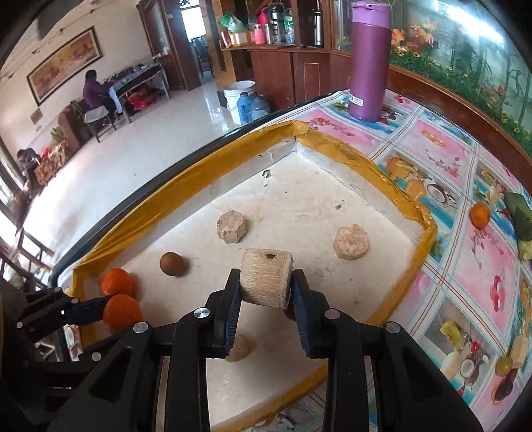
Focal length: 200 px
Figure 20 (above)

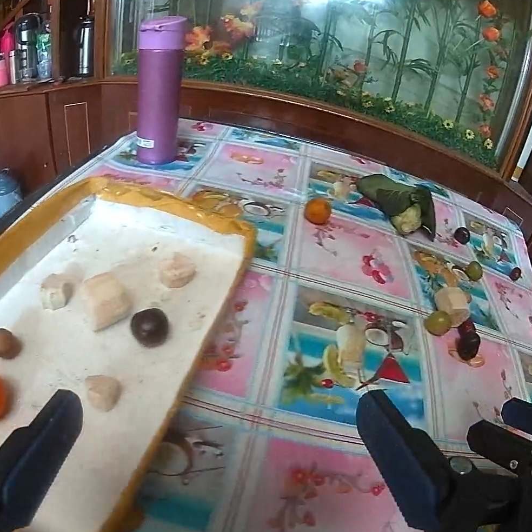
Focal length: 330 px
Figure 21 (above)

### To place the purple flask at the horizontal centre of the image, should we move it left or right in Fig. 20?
left

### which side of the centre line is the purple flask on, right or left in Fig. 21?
left

